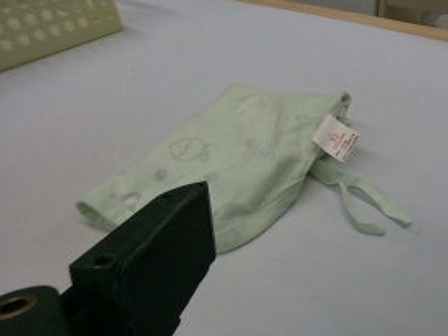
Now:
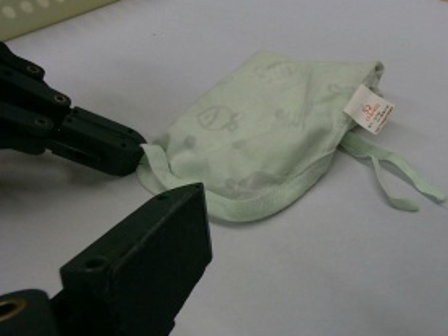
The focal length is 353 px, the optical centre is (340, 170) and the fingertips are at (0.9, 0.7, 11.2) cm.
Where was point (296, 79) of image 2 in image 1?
[268, 110]
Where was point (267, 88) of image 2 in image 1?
[240, 119]
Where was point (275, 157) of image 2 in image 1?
[246, 187]
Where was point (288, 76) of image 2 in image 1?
[260, 108]
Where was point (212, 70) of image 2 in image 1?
[188, 103]
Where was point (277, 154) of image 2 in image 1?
[248, 183]
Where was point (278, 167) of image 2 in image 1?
[249, 196]
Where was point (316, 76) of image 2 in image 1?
[286, 107]
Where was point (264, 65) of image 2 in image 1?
[237, 97]
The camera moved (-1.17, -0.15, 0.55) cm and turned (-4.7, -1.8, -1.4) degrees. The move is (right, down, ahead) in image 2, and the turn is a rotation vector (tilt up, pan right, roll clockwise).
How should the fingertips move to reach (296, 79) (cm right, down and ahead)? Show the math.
Match in image 1: (268, 110)
Lens distortion: small
Corrected for the turn = (268, 110) rotated by (4.7, 1.8, 1.4) degrees = (280, 79)
Shift in x = 280 - 296 = -16 px
Pixels from centre = 280 - 340 = -60 px
Depth = (focal length × move right - pixels from centre × move ahead) / shift = (353 × (-1.17) - (-60) × 0.55) / (-16) = (-413.01 - (-33)) / (-16) = -380.01 / (-16) = 23.8 cm
Right of the camera = (x - centre x) × depth / focal length = (296 - 340) × 23.8 / 353 = -3.0 cm
Down from the camera = (y - centre y) × depth / focal length = (79 - 170) × 23.8 / 353 = -6.1 cm
From the fingertips = (right, down, depth) - fingertips = (-3.0, -6.1, 23.8) - (0.9, 0.7, 11.2) = (-3.9, -6.8, 12.6) cm
Is that point where the fingertips would close? no
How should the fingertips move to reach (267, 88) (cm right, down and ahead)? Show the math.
Match in image 1: (240, 119)
Lens distortion: small
Corrected for the turn = (240, 119) rotated by (4.7, 1.8, 1.4) degrees = (252, 87)
Shift in x = 252 - 267 = -15 px
Pixels from centre = 252 - 340 = -88 px
Depth = (focal length × move right - pixels from centre × move ahead) / shift = (353 × (-1.17) - (-88) × 0.55) / (-15) = (-413.01 - (-48.4)) / (-15) = -364.61 / (-15) = 24.3 cm
Right of the camera = (x - centre x) × depth / focal length = (267 - 340) × 24.3 / 353 = -5.0 cm
Down from the camera = (y - centre y) × depth / focal length = (88 - 170) × 24.3 / 353 = -5.6 cm
From the fingertips = (right, down, depth) - fingertips = (-5.0, -5.6, 24.3) - (0.9, 0.7, 11.2) = (-5.9, -6.3, 13.1) cm
Is that point where the fingertips would close? no
